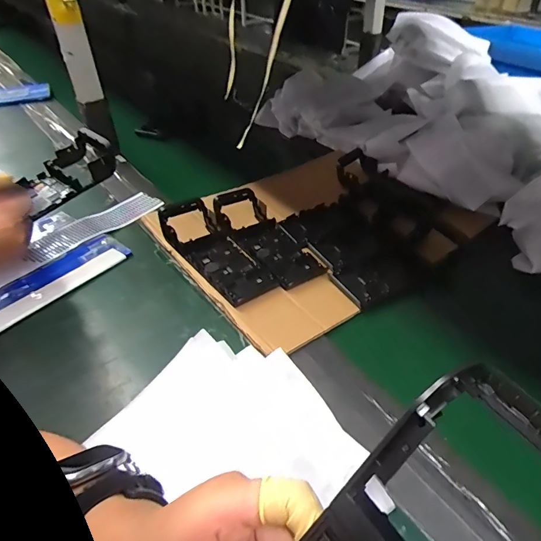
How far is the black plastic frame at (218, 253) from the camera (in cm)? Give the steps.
Edge pixels: (168, 204), (257, 297)
True size ≈ 18.8 cm
Size in pixels = √((257 - 168)² + (297 - 204)²) = 129 px
Focal length ≈ 400 px
Distance from the camera = focal length · true size / size in pixels = 400 · 18.8 / 129 = 58.3 cm
